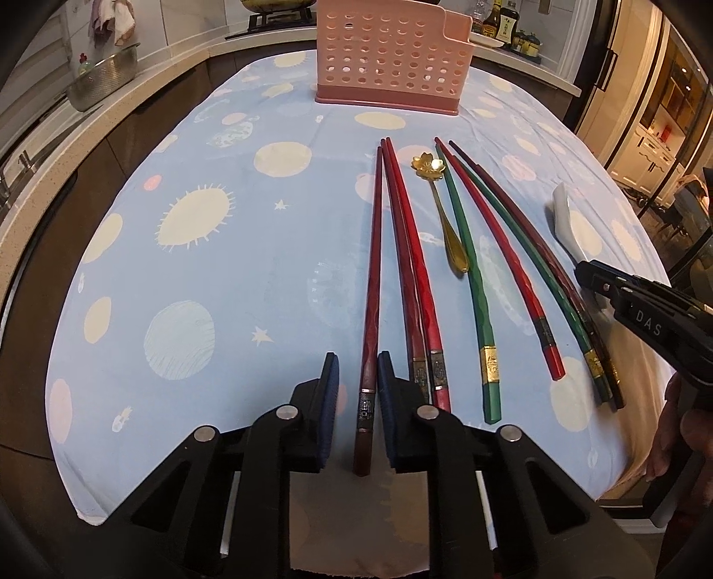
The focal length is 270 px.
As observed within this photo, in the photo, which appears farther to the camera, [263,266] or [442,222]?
[442,222]

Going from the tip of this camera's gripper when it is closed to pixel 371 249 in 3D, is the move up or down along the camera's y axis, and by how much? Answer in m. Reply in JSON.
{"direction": "up", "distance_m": 0.058}

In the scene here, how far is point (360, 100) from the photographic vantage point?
0.273m

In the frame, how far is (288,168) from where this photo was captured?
0.651 feet

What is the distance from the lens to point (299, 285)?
0.145m

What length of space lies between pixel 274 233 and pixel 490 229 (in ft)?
0.487

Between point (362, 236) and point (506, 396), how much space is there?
12.3 centimetres

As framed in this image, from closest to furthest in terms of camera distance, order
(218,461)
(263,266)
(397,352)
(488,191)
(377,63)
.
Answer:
1. (218,461)
2. (397,352)
3. (263,266)
4. (488,191)
5. (377,63)

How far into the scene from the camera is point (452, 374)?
0.125 metres

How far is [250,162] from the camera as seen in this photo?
0.203 m

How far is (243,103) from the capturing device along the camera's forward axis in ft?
0.911

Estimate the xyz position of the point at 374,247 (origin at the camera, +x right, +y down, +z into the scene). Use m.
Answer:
(0.010, -0.024, 0.161)

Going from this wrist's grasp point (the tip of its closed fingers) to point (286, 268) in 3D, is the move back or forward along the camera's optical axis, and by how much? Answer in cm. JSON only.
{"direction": "forward", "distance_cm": 2.0}

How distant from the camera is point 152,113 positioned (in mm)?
375

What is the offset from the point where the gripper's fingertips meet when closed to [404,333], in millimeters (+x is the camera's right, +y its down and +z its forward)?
(24, -12, 4)

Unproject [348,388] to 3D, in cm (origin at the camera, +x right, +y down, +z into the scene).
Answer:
(-0.4, 4.5, 11.9)

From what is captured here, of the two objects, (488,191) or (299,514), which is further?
(488,191)

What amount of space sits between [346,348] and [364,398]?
0.085ft

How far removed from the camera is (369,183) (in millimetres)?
192

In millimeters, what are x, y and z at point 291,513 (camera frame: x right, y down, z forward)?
(-28, 98, 87)

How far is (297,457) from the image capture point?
6.3 centimetres

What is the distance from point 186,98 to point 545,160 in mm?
802

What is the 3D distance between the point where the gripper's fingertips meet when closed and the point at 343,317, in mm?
22

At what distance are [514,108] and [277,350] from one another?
526 millimetres

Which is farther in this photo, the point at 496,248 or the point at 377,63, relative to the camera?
the point at 377,63

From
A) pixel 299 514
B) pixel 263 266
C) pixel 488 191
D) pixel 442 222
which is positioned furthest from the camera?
pixel 488 191

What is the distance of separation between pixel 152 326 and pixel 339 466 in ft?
0.415
